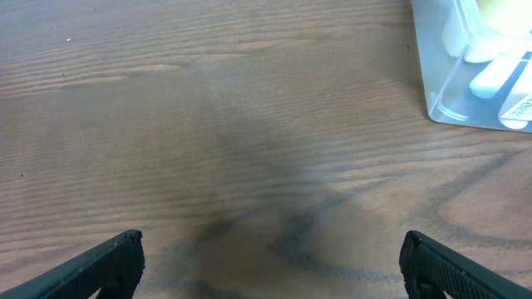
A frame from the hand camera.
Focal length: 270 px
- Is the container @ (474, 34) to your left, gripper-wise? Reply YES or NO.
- NO
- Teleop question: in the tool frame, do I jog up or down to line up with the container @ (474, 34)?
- Up.
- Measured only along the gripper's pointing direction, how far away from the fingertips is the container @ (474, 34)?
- 11.1 cm.
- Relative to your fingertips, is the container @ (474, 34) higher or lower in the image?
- Higher.
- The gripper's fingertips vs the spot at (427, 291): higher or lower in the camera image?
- Higher.
